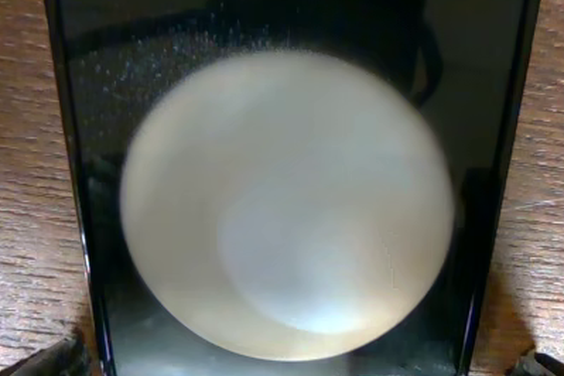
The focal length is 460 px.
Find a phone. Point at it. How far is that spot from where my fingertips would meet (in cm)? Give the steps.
Where the fingertips would meet: pixel (304, 374), depth ~ 9.5 cm
Phone: pixel (426, 19), depth ~ 7.2 cm
Forward = object depth - fingertip depth = 7.2 - 9.5 = -2.3 cm
Right of the fingertips ~ 1.9 cm
Down from the fingertips ~ -6.4 cm
Straight-line distance = sqrt(forward**2 + right**2 + down**2) = sqrt((-2.3)**2 + 1.9**2 + (-6.4)**2) = 7.1 cm
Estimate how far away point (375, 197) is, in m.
0.079
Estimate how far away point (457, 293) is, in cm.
8.9
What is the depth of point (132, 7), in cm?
7.2
